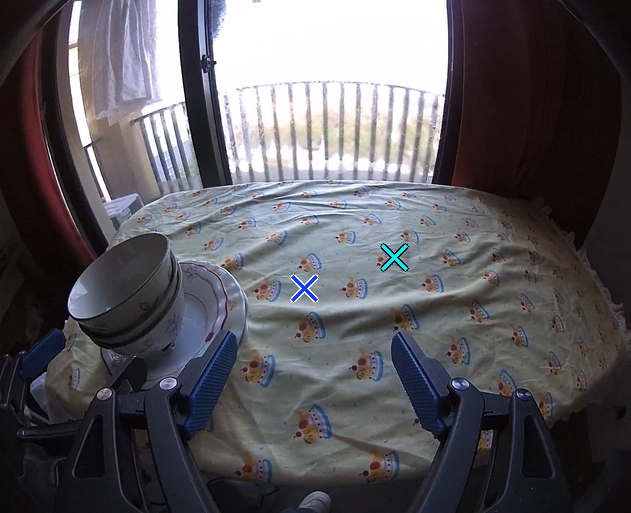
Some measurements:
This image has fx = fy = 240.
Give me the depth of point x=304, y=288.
0.327 meters or so.
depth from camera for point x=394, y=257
The camera is 0.366 meters from point x=394, y=257.
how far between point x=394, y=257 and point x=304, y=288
Approximately 0.152 meters.
